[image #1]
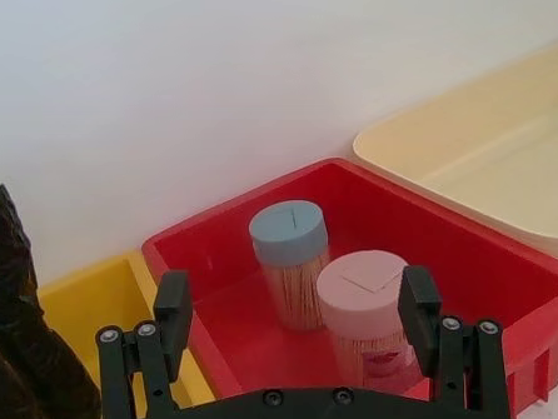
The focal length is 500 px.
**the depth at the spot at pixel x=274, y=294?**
13.5 inches

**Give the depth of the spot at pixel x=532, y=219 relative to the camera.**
15.7 inches

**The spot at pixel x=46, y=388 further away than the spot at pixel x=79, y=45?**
no

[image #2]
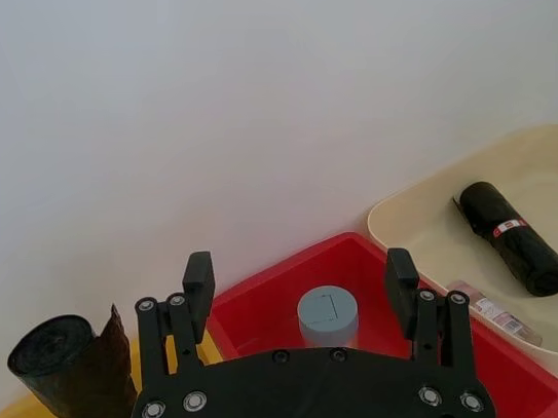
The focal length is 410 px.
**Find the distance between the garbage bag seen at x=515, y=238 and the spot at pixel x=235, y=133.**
12.5 inches

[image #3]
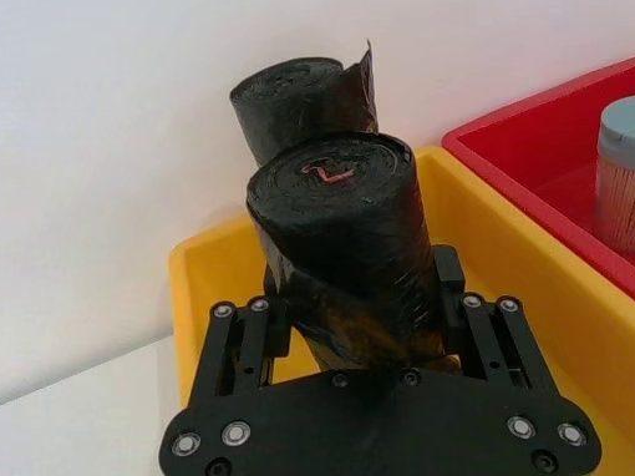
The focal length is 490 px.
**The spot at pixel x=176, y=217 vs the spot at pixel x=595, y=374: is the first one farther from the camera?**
yes

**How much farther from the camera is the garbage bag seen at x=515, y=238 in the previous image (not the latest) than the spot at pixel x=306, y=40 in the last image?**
5.7 inches

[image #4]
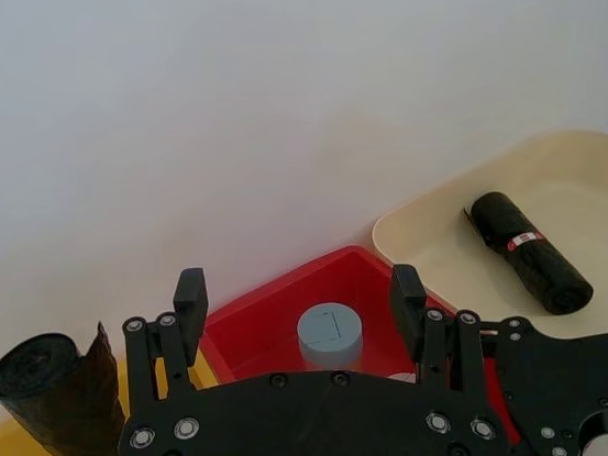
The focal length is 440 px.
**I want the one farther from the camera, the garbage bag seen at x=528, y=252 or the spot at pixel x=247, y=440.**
the garbage bag seen at x=528, y=252

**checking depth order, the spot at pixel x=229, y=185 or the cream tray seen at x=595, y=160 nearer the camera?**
the spot at pixel x=229, y=185

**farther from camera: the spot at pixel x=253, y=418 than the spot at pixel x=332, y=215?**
no

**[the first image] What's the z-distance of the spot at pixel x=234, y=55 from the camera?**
15.0 inches

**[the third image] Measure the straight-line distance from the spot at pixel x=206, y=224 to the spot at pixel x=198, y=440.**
9.1 inches

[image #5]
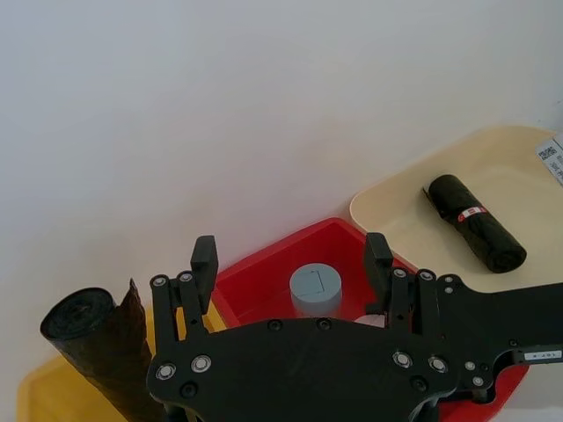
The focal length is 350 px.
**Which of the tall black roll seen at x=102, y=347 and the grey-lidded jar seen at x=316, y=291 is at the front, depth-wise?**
the tall black roll

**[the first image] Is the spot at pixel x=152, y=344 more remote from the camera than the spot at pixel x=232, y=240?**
no

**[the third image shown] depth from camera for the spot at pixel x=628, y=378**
7.4 inches

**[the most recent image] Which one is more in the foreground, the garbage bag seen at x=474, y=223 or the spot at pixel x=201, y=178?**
the spot at pixel x=201, y=178

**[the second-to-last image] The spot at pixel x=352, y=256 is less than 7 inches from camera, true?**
no

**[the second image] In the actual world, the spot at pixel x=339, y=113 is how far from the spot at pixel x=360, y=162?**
2.4 inches

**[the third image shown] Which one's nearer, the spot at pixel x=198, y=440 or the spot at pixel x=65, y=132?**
the spot at pixel x=198, y=440

